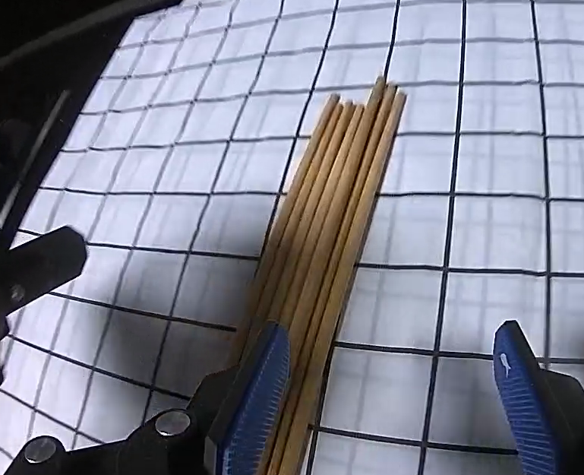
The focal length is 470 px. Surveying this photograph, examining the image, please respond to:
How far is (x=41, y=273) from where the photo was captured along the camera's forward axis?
13.8 cm

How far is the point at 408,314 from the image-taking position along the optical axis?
0.653 ft

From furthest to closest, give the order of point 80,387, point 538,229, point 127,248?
point 127,248
point 80,387
point 538,229

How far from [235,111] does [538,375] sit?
0.870 feet

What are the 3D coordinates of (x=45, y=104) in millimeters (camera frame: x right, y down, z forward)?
(-280, -141, 454)

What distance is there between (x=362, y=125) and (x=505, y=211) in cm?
9.4

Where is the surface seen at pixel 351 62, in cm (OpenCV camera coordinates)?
(3.6, -11.4, 28.9)

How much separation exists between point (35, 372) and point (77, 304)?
5.8 cm

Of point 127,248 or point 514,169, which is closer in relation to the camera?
point 514,169

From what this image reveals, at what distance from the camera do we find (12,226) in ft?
1.211

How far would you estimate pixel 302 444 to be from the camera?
0.187 m

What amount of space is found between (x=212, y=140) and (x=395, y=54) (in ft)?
0.431

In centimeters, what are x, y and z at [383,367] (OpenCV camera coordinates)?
(3.8, 5.6, 19.2)

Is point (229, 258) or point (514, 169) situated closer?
point (514, 169)

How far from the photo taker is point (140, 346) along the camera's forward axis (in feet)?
0.813

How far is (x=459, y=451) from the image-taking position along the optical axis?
163 millimetres

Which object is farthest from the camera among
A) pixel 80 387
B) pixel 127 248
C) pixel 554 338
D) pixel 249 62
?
pixel 249 62

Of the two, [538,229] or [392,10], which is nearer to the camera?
[538,229]

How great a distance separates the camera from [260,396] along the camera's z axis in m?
0.097

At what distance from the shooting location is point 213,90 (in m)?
0.329

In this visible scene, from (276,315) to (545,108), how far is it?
0.179 metres

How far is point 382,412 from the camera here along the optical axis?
183 mm

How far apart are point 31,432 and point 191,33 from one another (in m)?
0.331
